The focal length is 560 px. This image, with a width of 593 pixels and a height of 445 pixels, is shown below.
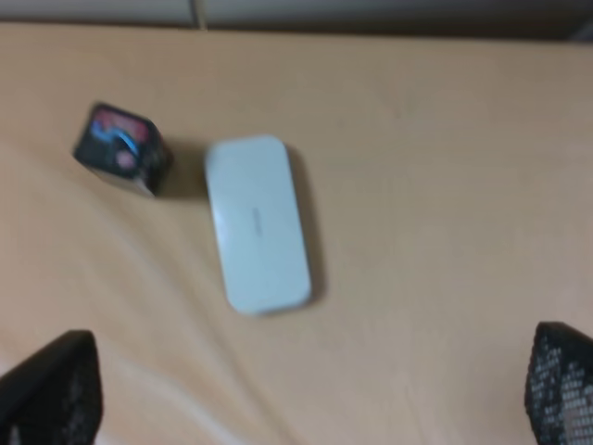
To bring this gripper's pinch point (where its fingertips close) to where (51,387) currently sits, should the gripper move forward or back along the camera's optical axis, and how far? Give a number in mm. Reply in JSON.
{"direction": "back", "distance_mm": 26}

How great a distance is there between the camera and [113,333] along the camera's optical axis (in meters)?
0.424

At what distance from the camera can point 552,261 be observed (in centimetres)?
44.8

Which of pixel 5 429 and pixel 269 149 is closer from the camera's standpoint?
pixel 5 429

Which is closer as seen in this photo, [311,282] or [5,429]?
[5,429]

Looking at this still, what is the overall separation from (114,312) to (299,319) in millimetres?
139

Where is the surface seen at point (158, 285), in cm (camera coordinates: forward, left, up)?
(43.1, 10.6, -4.7)

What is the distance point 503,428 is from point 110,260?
323 mm

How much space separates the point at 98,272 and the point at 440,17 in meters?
0.349

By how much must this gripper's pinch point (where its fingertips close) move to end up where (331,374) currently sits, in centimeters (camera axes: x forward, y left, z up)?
(30.8, -2.2, -8.4)

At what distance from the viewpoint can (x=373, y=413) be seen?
42.6 centimetres

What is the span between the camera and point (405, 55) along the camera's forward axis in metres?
0.467

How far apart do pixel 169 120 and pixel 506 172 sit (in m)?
0.273

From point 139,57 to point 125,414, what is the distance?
0.276m

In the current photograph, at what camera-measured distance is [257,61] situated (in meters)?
0.460

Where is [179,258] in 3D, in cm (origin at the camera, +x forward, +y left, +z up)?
(43.4, 9.2, -2.7)

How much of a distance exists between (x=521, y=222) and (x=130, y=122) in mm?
305

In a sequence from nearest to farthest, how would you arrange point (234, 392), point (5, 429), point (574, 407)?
point (5, 429) < point (574, 407) < point (234, 392)

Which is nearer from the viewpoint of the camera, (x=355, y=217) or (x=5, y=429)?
(x=5, y=429)

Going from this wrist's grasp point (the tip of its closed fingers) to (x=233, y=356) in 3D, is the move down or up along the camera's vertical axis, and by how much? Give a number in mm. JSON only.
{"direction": "down", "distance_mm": 70}

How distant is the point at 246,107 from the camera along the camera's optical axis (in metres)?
0.454

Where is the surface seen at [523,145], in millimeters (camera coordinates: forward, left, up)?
(461, -182, 63)

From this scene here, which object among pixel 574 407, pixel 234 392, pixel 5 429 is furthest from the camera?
pixel 234 392

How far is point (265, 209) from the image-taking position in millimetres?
416

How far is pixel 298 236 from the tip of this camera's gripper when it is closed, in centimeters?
29.6

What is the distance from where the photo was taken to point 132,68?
0.453m

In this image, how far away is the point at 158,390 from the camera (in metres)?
0.420
